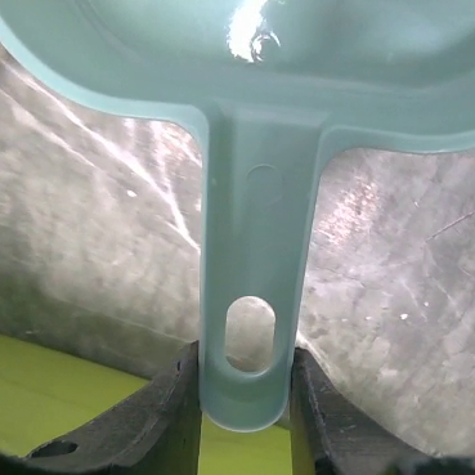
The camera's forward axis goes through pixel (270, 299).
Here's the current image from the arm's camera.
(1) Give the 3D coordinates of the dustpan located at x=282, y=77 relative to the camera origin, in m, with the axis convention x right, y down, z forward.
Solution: (0.003, -0.054, 0.122)
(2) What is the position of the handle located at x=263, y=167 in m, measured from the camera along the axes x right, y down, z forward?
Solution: (-0.002, -0.028, 0.109)
